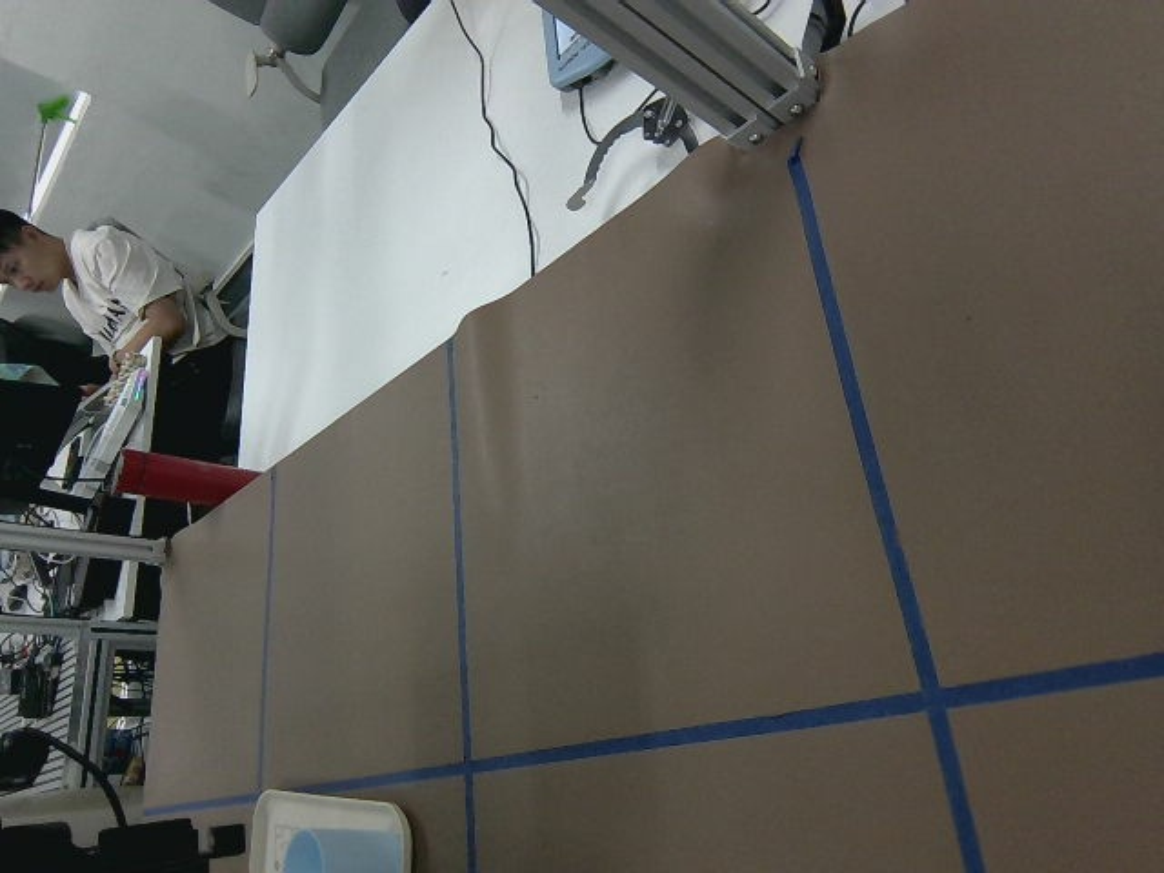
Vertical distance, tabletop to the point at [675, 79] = 9.2 cm
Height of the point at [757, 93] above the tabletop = 4.1 cm
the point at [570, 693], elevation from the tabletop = 0.0 cm
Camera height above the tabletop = 43.0 cm
